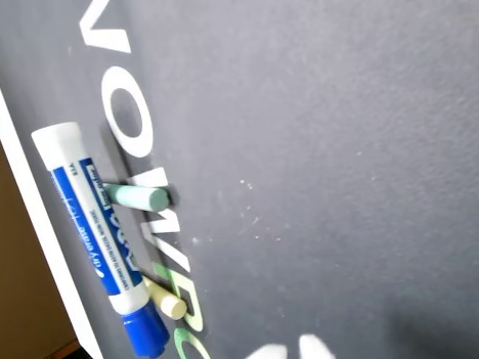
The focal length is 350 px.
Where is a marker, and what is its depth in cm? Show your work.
Location: (58, 142)
Edge pixels: (52, 126), (158, 355)
Size in the image = √((158 - 52)² + (355 - 126)²) = 252 px
Actual size ≈ 11.7 cm
Depth = focal length · actual size / size in the image = 350 · 11.7 / 252 = 16.2 cm
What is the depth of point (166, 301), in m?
0.176
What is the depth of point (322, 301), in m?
0.109
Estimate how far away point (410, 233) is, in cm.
8.1
